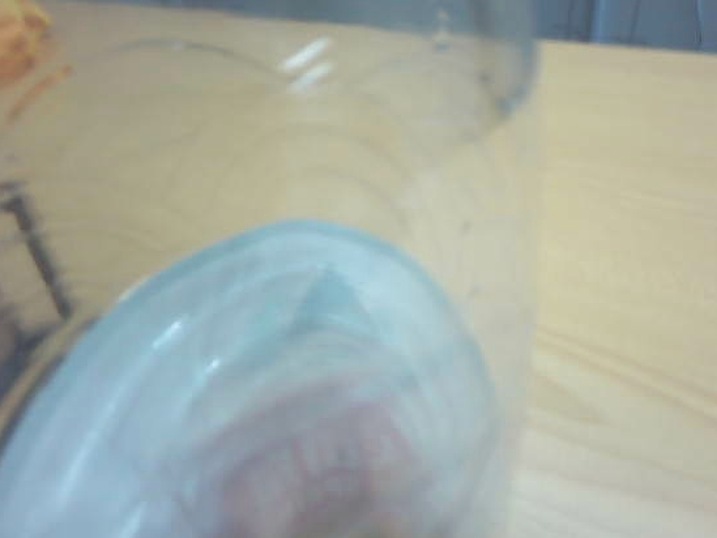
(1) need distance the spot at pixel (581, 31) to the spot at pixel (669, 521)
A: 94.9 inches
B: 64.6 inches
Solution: B
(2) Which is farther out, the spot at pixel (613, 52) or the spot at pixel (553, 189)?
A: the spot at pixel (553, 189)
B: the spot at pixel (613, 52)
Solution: B
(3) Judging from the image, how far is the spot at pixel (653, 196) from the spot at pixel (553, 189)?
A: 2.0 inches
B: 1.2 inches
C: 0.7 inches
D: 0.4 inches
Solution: A
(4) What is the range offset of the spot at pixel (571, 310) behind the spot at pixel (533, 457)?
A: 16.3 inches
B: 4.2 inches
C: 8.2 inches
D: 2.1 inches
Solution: D
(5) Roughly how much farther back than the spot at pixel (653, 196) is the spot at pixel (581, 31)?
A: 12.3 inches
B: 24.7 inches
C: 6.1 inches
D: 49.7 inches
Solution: D
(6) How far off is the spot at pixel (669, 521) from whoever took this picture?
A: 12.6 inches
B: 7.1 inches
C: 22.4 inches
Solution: B
